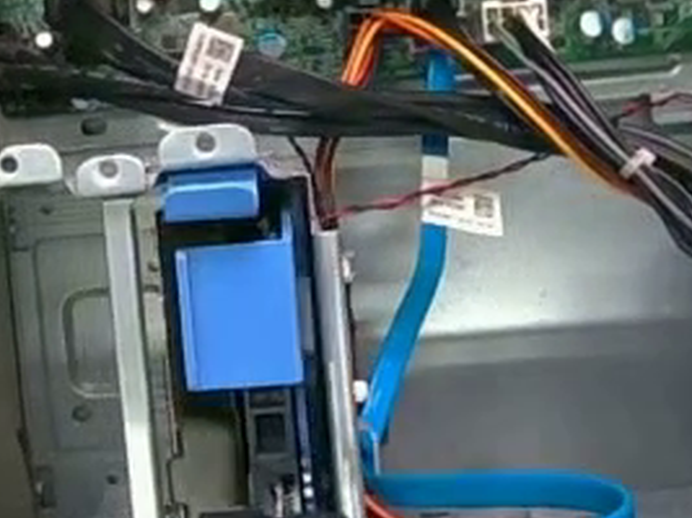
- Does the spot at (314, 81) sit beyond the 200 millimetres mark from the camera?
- Yes.
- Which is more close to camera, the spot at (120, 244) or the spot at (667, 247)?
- The spot at (120, 244).
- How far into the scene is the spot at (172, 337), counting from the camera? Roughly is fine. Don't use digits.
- One hundred ninety-one millimetres.
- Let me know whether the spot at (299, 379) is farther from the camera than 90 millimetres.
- Yes.
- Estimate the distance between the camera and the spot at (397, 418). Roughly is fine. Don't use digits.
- Three hundred fifty-seven millimetres.
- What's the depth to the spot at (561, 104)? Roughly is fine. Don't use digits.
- Two hundred seventy-six millimetres.
